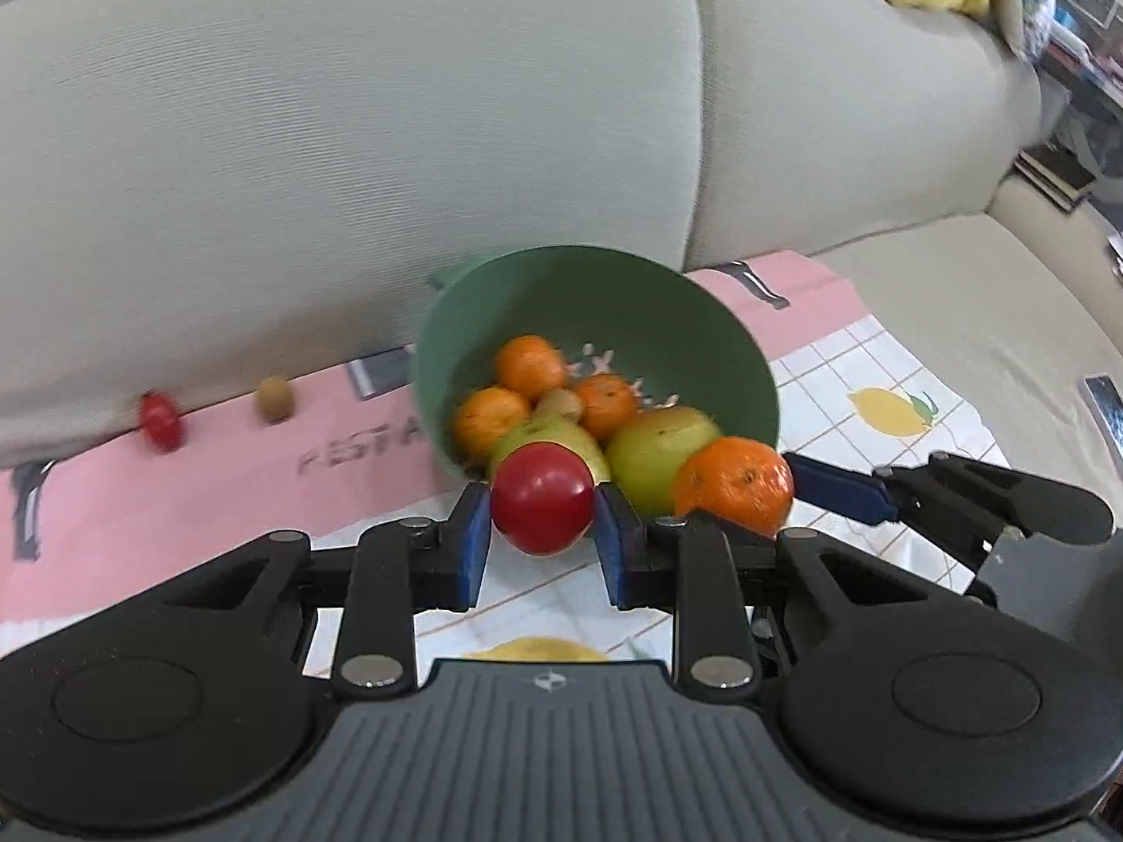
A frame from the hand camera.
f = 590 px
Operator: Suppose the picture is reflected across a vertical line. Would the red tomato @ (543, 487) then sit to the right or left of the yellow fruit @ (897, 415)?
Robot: Right
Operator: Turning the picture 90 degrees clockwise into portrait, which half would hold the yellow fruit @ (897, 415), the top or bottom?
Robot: Bottom
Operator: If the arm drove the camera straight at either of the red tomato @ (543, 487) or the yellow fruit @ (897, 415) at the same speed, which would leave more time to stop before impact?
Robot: The yellow fruit
